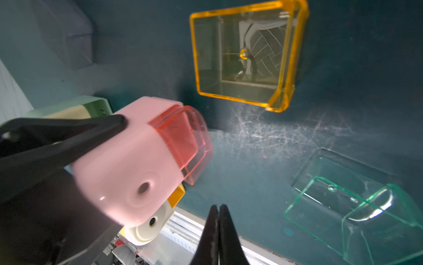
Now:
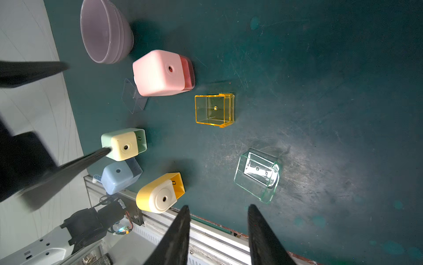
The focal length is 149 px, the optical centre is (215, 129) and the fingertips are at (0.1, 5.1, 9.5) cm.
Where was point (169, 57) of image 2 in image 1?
out of view
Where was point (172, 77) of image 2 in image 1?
out of view
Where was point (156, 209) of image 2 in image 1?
[139, 241]
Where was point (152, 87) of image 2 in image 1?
out of view
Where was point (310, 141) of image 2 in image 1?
out of view
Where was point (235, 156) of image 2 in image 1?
[282, 158]
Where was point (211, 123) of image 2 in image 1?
[233, 95]
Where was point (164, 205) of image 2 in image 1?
[152, 232]
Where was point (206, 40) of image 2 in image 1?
out of view
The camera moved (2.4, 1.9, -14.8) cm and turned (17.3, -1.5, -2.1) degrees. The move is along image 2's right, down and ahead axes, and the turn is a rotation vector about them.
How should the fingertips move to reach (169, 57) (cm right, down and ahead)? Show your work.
In image 1: out of view, so can't triangulate
Depth by eye ≈ 22.5 cm
Right of the camera ≈ -6.9 cm
Down from the camera ≈ -10.2 cm
Offset = (right, down, depth) − fingertips = (-6.9, -10.2, 22.5) − (0.1, 5.1, 9.5) = (-7.0, -15.3, 13.0) cm
Between the fingers? no
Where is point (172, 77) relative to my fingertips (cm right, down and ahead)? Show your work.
In image 1: out of view, so can't triangulate
Depth by eye ≈ 22.7 cm
Right of the camera ≈ -6.6 cm
Down from the camera ≈ -7.4 cm
Offset = (right, down, depth) − fingertips = (-6.6, -7.4, 22.7) − (0.1, 5.1, 9.5) = (-6.7, -12.5, 13.2) cm
Between the fingers? no
